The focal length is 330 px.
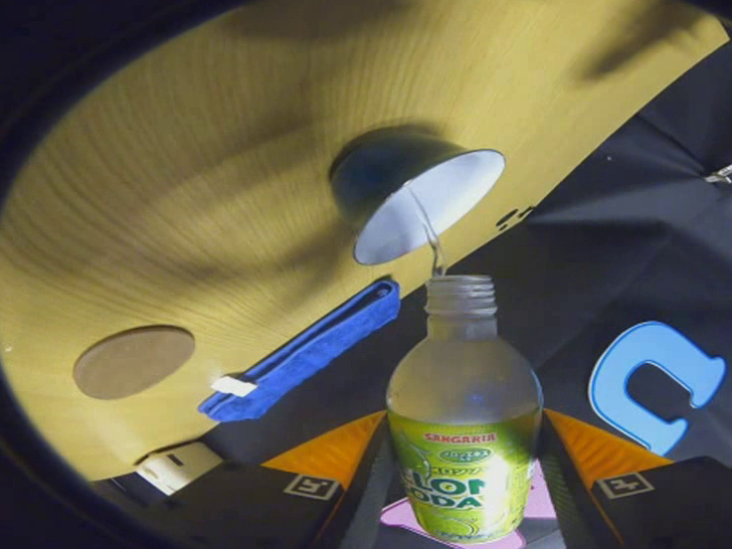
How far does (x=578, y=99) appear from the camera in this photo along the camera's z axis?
0.23 metres

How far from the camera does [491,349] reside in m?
0.10

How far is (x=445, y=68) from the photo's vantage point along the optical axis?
13.7 cm

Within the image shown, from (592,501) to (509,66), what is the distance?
250 millimetres

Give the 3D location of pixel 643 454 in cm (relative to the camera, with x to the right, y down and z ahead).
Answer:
(8.3, 6.7, 5.8)

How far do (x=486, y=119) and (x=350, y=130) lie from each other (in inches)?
4.70

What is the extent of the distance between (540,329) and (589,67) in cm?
54.3

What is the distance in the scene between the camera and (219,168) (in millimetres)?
125

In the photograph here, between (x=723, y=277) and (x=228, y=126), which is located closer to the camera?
(x=228, y=126)

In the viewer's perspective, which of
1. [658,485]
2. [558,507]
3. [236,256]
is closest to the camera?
[658,485]

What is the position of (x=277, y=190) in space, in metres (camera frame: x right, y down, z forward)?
(-0.050, -0.050, 0.165)

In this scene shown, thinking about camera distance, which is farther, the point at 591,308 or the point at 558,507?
the point at 591,308

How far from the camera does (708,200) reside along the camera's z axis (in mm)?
480

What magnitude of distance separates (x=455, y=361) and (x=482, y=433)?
3.0 centimetres

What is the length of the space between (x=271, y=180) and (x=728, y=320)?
990 mm

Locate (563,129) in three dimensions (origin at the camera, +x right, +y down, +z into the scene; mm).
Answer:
(212, -201, 288)

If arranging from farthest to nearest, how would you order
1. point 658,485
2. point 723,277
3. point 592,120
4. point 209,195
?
point 723,277 → point 592,120 → point 209,195 → point 658,485

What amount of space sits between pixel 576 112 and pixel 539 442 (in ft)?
1.20

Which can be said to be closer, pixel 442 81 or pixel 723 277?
pixel 442 81

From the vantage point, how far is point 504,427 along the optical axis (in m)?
0.09

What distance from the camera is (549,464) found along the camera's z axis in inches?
3.41

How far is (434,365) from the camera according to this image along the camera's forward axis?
106 mm

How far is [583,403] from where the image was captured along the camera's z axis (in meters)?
0.47
